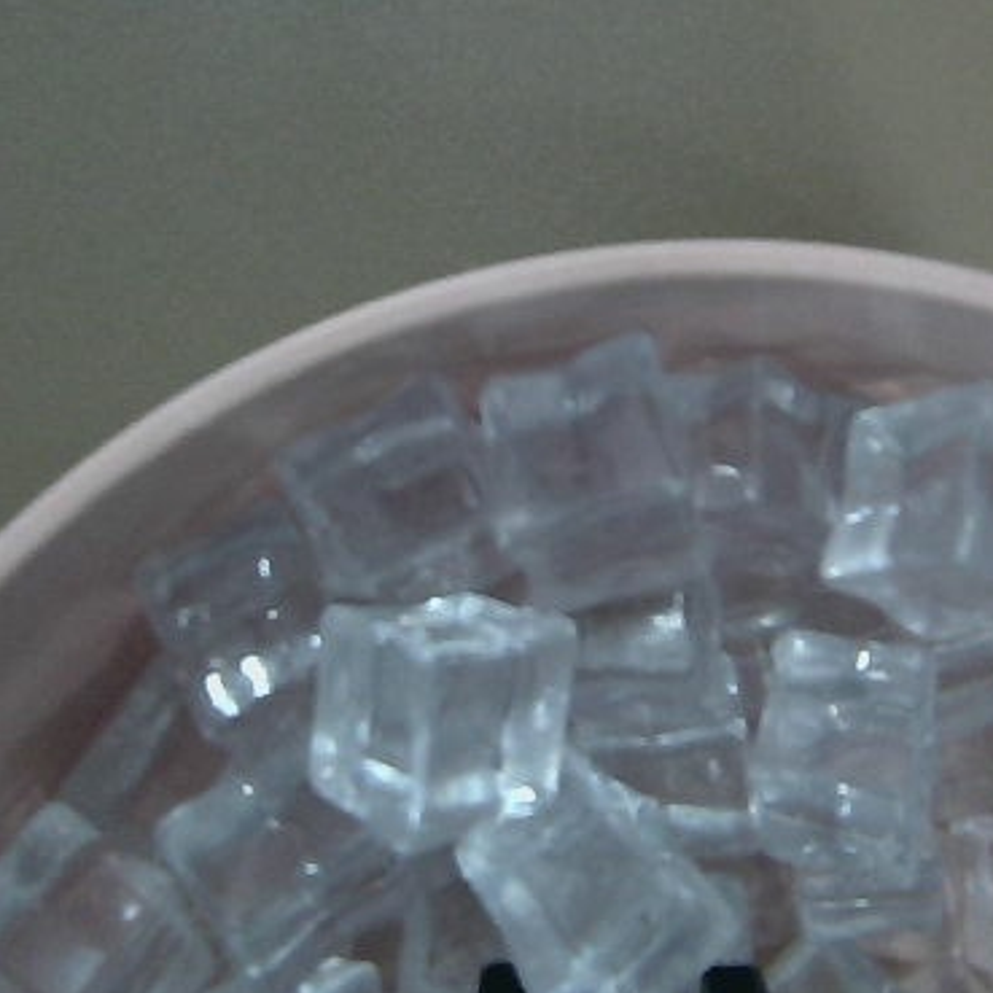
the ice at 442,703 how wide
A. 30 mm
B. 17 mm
A

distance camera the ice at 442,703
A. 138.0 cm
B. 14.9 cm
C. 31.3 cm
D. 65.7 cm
B

